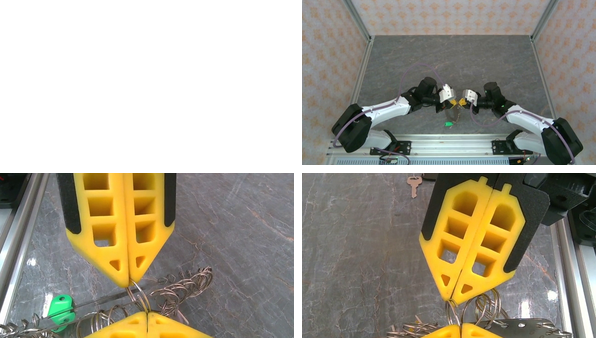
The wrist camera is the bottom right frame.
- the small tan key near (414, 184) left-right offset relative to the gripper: Left by 78 mm
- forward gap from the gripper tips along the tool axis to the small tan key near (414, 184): 282 mm
